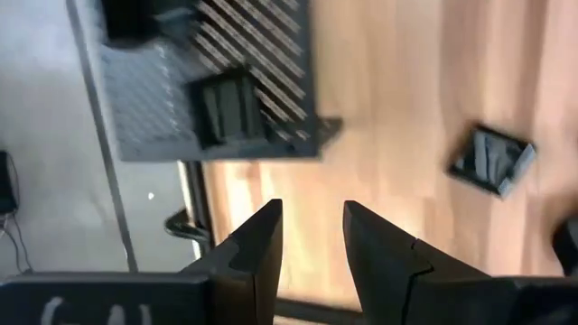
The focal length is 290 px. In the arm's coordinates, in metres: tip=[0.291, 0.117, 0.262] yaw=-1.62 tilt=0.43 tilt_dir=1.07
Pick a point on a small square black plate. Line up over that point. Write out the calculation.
Small square black plate: pixel (497, 156)
Spot straight below the gripper: (385, 147)
Error right in the image ≈ 0.112 m
Error up in the image ≈ -0.006 m
Image right, in the arm's axes = (cos(yaw), sin(yaw)) = (cos(-1.62), sin(-1.62)) = (-0.049, -0.999)
Image up, in the arm's axes = (-sin(yaw), cos(yaw)) = (0.999, -0.049)
Move = error right × image right + error up × image up = 0.112 × (-0.049, -0.999) + (-0.006) × (0.999, -0.049) = (-0.011, -0.112) m
Goal = tip + move = (0.291, 0.117) + (-0.011, -0.112) = (0.280, 0.005) m
Distance to move = √((-0.011)² + (-0.112)²) = 0.113 m
Lined up to begin with (within 0.02 m)? 0.113 ≥ 0.02, so no
